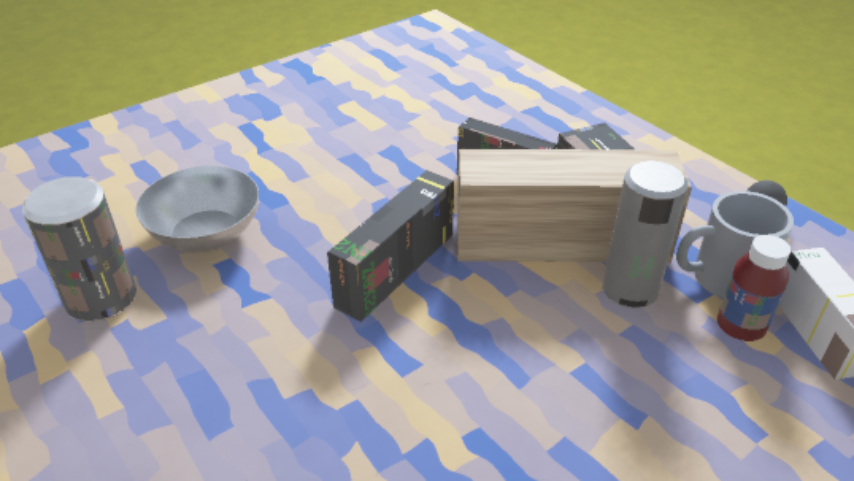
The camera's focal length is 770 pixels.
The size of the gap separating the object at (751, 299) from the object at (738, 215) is 0.8 centimetres.
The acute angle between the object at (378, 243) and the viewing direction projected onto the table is 35°.
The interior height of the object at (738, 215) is 7.3 centimetres.
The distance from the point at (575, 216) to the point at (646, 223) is 9.3 centimetres.
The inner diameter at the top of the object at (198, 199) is 12.0 centimetres.
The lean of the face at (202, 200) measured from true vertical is 44°.
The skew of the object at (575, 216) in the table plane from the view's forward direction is 89°.
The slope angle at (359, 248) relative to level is 1°.
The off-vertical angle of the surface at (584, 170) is 90°.
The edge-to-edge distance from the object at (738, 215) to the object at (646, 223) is 1.4 centimetres.
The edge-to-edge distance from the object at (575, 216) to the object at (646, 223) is 1.5 centimetres.
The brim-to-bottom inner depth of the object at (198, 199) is 4.0 centimetres.
